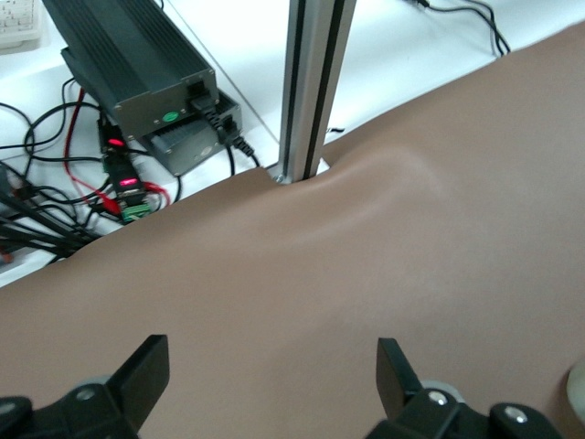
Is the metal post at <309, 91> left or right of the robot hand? Right.
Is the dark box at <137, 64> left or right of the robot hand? Left.
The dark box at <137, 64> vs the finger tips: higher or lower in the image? Higher.
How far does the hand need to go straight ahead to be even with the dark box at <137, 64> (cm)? Approx. 25.4 centimetres.
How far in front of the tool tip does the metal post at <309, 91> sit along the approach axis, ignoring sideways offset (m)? Approx. 0.175 metres.
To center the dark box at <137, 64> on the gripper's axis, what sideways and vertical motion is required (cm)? 16.9 centimetres to the left, then 22.1 centimetres up.
